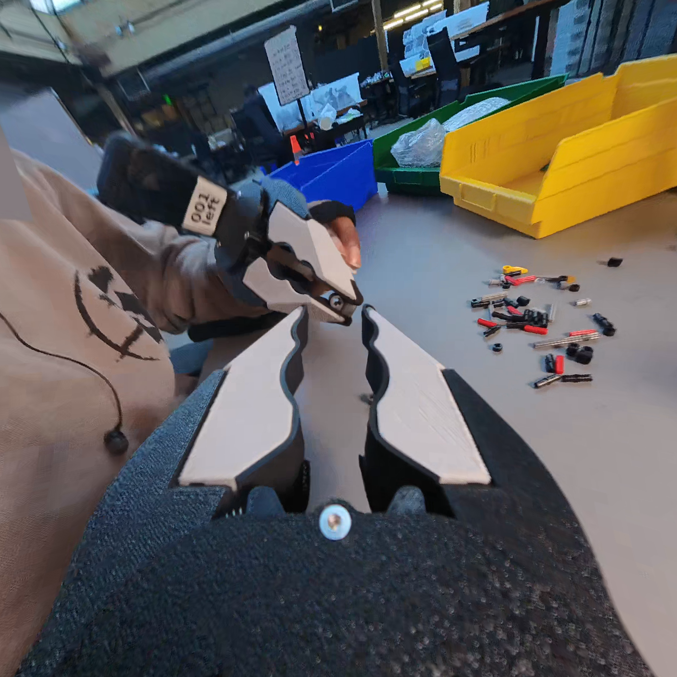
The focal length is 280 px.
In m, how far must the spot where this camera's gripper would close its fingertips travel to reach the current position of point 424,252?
0.28

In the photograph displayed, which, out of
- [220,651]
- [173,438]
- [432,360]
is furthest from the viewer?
[432,360]

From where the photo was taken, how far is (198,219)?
226mm

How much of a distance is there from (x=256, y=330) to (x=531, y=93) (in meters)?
0.59

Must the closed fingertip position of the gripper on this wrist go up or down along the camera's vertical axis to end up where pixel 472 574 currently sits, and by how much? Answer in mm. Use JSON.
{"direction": "down", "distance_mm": 52}

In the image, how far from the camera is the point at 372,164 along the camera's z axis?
0.59 m

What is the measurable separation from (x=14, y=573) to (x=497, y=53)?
5229 mm

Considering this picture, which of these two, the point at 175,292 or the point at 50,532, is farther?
the point at 175,292

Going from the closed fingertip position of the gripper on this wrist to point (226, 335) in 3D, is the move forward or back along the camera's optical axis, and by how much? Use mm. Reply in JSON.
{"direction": "forward", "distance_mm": 228}

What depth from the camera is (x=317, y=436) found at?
8.93 inches

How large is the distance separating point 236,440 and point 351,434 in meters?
0.16

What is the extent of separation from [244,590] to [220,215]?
0.26 meters

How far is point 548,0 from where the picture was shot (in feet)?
6.97

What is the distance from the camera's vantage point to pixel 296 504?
19.0 cm

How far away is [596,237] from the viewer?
0.30m

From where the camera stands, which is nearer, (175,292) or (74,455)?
(74,455)

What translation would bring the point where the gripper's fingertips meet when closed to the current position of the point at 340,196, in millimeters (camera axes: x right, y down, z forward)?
(3, -249, 374)

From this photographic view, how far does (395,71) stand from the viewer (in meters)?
3.70

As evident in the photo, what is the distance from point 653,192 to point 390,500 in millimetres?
448

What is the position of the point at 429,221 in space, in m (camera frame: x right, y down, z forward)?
(0.146, -0.188, 0.457)

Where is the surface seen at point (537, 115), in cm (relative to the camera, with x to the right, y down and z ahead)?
(29.8, -33.4, 42.5)

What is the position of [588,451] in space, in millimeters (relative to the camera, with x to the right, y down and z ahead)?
(144, 65, 164)

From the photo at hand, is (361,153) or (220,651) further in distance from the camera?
(361,153)

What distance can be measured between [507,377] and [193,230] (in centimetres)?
27.0

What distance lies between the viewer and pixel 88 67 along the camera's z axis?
15.903 ft

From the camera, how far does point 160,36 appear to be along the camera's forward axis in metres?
4.90

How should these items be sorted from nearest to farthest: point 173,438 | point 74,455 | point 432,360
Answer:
point 173,438 → point 432,360 → point 74,455
